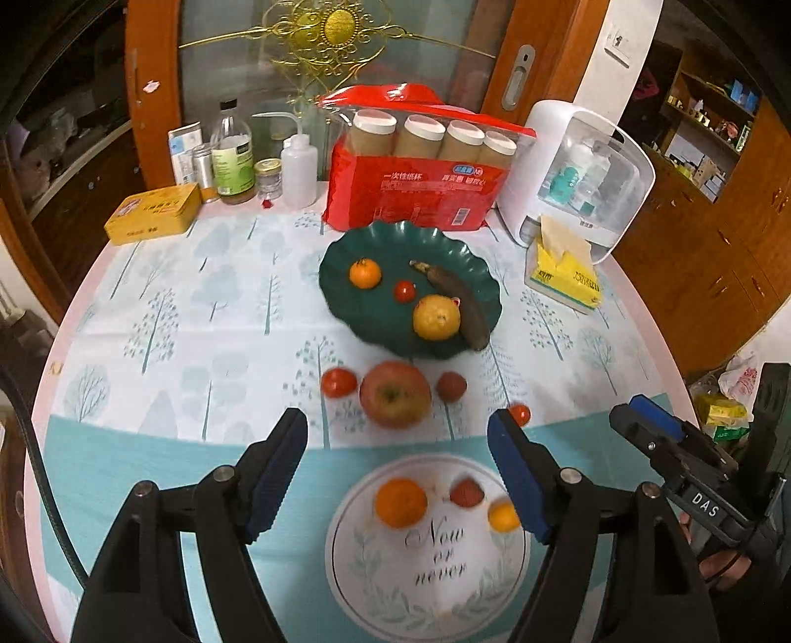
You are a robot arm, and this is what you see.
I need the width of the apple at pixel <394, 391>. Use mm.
Somewhere near 65 millimeters.
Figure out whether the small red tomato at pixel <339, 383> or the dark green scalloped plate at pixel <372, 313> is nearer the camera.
Pretty sure it's the small red tomato.
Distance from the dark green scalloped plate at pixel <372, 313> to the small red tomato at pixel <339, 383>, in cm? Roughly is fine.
Somewhere around 11 centimeters.
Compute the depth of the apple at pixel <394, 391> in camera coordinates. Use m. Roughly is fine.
Maybe 0.27 meters.
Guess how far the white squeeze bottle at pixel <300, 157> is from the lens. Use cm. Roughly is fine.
Estimated at 41 centimeters.
